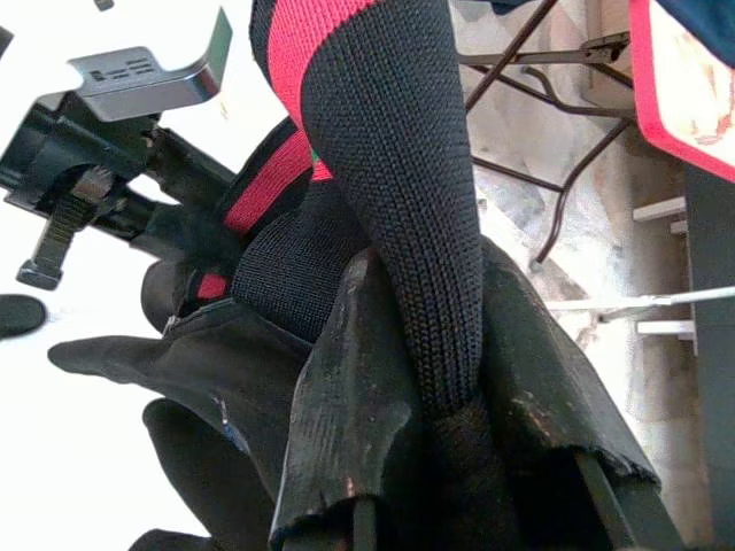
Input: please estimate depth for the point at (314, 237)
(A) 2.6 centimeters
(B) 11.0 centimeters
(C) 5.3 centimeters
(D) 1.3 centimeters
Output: B
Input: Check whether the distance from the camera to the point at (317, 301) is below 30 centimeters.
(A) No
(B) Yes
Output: B
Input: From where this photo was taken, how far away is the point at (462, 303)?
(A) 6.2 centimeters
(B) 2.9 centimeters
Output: A
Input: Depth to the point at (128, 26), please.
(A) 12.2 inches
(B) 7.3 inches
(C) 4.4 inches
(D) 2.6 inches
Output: C
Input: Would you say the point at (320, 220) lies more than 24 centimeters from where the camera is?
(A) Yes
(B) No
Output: B
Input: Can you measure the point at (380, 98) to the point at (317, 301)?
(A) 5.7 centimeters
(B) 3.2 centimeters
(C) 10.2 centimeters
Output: A
